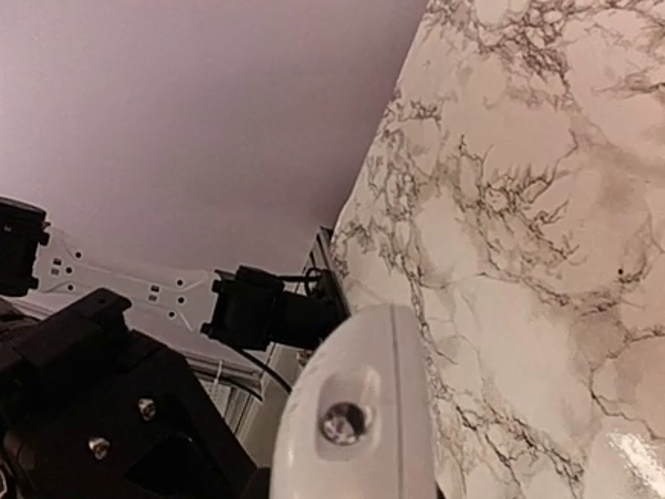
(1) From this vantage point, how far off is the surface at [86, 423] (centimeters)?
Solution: approx. 13.8 centimeters
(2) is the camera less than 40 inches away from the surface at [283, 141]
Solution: yes
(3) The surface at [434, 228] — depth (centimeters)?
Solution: approx. 44.4 centimeters
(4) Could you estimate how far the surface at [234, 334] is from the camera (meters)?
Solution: approx. 0.555 meters
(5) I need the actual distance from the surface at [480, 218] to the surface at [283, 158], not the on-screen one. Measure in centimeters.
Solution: approx. 42.2 centimeters
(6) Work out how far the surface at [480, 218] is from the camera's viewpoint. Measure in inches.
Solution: approx. 15.0 inches
